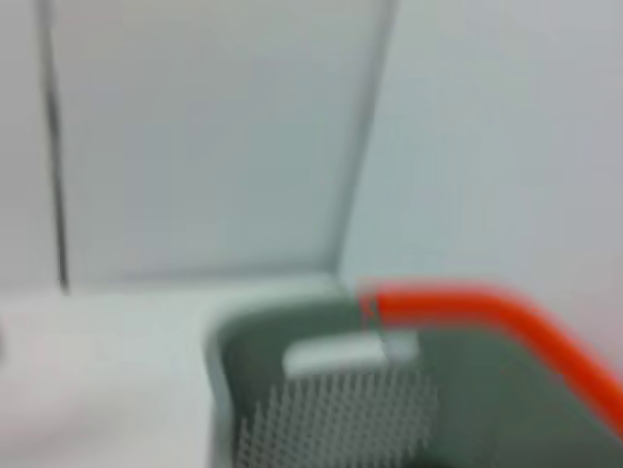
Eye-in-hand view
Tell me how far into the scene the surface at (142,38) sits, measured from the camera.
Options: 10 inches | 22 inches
22 inches
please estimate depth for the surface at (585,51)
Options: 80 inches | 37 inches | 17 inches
17 inches
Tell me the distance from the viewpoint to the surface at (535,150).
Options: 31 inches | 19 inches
19 inches
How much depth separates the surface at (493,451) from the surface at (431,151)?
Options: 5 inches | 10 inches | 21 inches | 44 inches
5 inches
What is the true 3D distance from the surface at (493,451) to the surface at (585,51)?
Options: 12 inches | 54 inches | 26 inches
12 inches
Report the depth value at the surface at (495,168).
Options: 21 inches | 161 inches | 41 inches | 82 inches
21 inches
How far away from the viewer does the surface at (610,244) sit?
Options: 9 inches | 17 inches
17 inches
